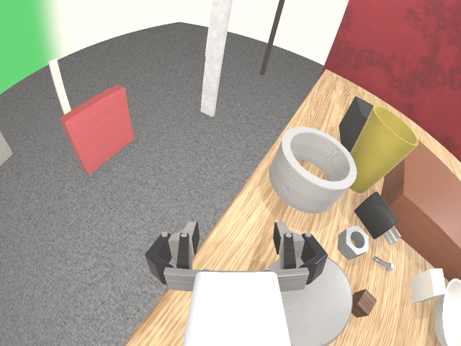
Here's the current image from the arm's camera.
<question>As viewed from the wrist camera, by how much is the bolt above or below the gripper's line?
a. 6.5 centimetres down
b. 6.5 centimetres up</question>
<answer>a. 6.5 centimetres down</answer>
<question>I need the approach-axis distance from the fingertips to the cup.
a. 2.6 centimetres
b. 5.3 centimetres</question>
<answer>b. 5.3 centimetres</answer>
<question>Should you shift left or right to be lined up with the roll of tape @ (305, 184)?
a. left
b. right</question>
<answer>b. right</answer>
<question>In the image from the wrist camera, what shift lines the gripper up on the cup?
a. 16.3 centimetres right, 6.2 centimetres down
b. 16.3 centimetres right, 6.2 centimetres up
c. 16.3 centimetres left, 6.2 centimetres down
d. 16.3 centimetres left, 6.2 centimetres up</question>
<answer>b. 16.3 centimetres right, 6.2 centimetres up</answer>
